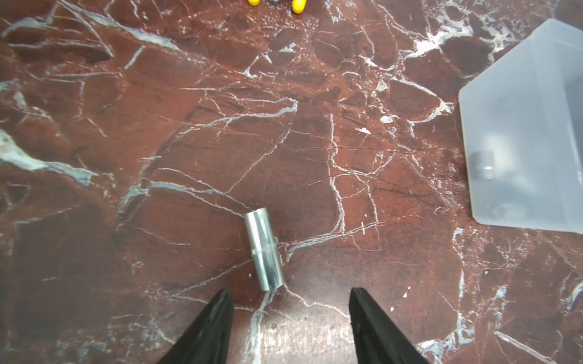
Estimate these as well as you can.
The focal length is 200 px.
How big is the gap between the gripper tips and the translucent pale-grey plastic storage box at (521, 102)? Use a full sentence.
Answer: The distance from the fingertips to the translucent pale-grey plastic storage box is 22.0 centimetres.
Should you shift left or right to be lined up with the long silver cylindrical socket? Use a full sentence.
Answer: To grasp the long silver cylindrical socket, the jaws have to slide left.
